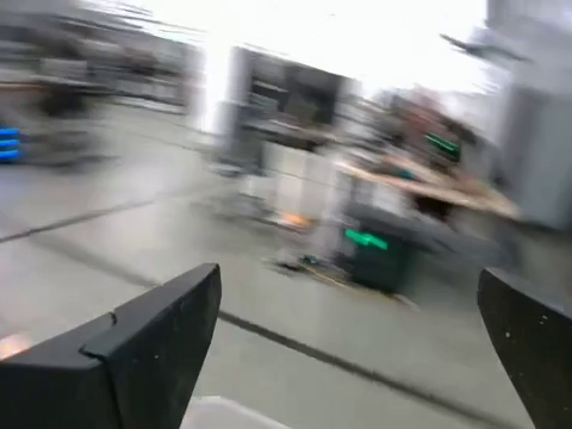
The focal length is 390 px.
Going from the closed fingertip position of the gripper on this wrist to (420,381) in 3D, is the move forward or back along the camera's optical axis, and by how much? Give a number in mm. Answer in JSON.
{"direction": "forward", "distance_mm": 2052}

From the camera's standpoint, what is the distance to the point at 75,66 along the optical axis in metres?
4.602

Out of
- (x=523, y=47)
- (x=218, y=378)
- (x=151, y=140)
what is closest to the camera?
(x=218, y=378)

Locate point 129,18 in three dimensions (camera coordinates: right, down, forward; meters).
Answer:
(-1.875, -2.360, 4.813)

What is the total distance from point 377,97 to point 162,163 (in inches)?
119.28

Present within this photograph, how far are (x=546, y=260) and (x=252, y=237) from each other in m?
2.850

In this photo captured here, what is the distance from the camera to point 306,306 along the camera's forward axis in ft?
9.083

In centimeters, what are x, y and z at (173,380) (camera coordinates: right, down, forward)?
(-2.3, 3.5, 8.2)

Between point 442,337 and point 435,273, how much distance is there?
2.625 ft

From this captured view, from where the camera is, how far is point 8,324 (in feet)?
7.268

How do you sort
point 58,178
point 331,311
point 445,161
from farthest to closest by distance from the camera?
point 58,178, point 445,161, point 331,311

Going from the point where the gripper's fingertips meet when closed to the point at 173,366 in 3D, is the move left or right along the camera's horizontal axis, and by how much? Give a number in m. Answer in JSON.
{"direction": "left", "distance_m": 0.042}

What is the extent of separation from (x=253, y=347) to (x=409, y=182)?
1572 millimetres

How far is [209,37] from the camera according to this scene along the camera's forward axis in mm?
4613

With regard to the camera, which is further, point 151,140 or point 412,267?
point 151,140

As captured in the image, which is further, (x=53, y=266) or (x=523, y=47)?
(x=523, y=47)

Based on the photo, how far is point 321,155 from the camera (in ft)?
11.566

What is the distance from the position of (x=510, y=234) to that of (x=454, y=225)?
1.369 ft

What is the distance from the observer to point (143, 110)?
5.564m

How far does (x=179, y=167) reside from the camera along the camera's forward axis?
5308 mm

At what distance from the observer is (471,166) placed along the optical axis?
3.069 m

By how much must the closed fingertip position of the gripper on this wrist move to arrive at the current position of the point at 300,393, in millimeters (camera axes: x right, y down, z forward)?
(61, 910, 1895)

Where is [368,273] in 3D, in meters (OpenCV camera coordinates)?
(0.648, 0.459, 2.983)

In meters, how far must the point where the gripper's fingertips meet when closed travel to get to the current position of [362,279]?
3.008

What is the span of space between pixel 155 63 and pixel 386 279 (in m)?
4.200

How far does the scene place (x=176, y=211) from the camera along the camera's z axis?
160.57 inches

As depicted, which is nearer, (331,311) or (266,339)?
(266,339)
